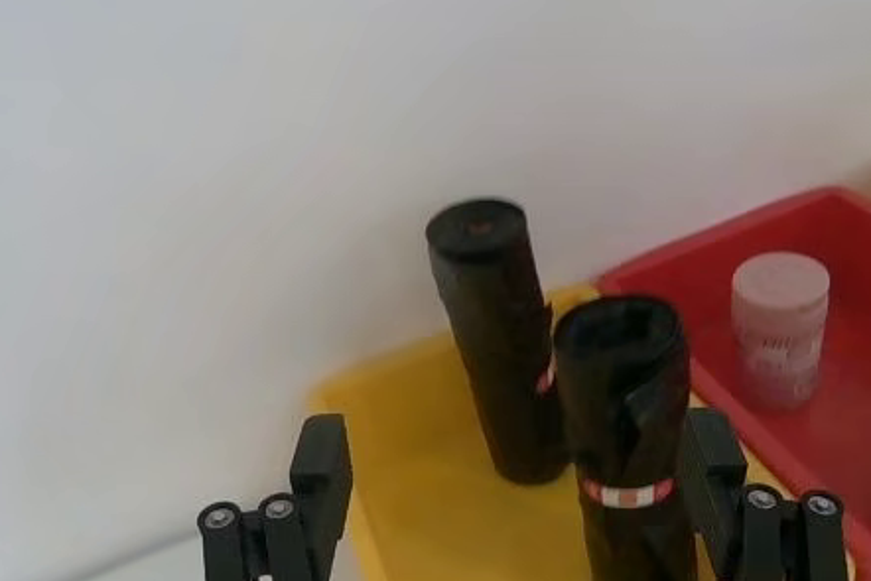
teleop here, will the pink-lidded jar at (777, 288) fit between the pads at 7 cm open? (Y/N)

Y

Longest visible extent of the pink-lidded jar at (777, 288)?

Somewhere around 8.9 cm.

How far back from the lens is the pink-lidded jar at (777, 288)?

41.4 cm, roughly.

